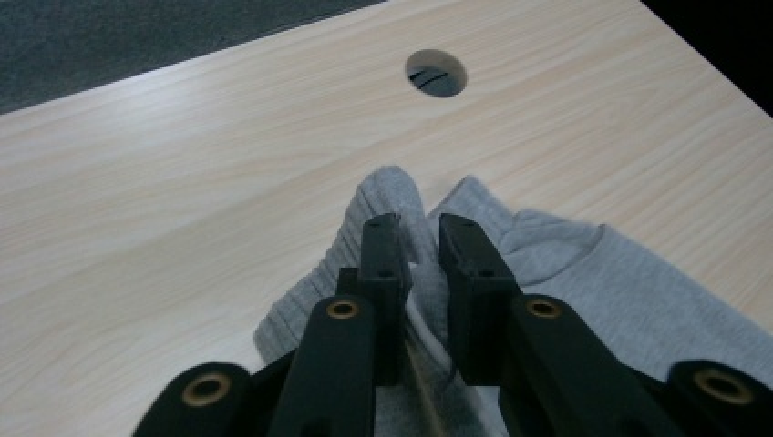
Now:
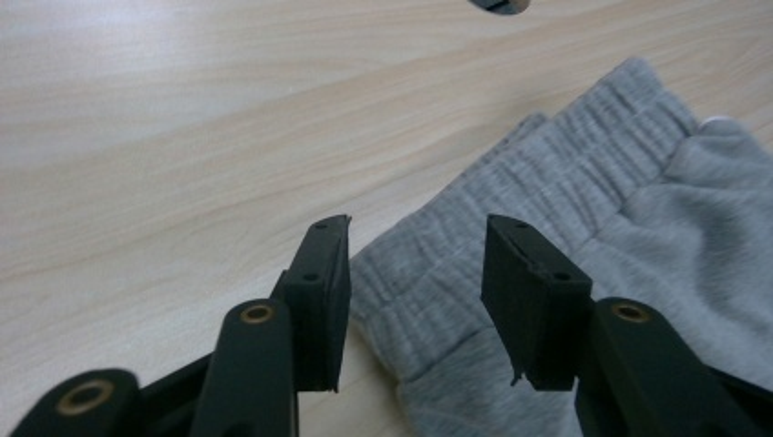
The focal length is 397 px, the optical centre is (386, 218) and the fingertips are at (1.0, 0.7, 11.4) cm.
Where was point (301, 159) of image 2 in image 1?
[298, 227]
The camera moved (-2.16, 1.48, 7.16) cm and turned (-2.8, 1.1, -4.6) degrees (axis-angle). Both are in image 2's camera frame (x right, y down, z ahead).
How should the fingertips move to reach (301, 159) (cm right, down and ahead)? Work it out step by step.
Match in image 1: (298, 227)
Lens distortion: small
Corrected for the turn = (298, 227) rotated by (2.8, -1.1, 4.6) degrees = (290, 200)
Shift in y = 200 - 159 = 41 px
Pixels from centre = 200 - 218 = -18 px
Depth = (focal length × move down - pixels from centre × move ahead) / shift = (397 × 1.48 - (-18) × 7.16) / 41 = (587.56 - (-128.88)) / 41 = 716.44 / 41 = 17.5 cm
Right of the camera = (x - centre x) × depth / focal length = (301 - 386) × 17.5 / 397 = -3.7 cm
Down from the camera = (y - centre y) × depth / focal length = (159 - 218) × 17.5 / 397 = -2.6 cm
Offset = (right, down, depth) - fingertips = (-3.7, -2.6, 17.5) - (1.0, 0.7, 11.4) = (-4.7, -3.3, 6.1) cm
Between the fingers? no
